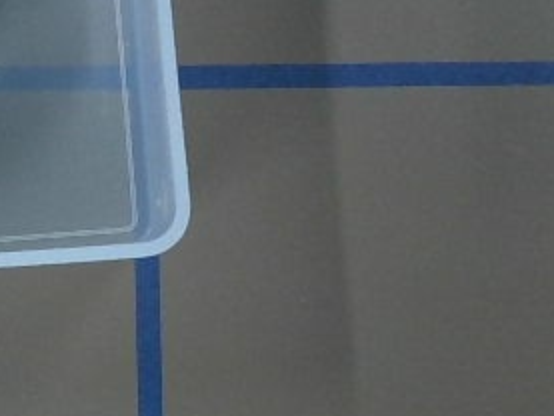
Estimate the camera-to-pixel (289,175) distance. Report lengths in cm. 39.1
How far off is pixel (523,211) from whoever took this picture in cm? 40.5
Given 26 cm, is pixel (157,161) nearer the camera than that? no
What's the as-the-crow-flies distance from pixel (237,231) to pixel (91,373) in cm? 8.4
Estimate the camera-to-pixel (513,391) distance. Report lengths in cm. 39.5
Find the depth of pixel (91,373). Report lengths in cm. 36.9
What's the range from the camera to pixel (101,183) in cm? 37.8
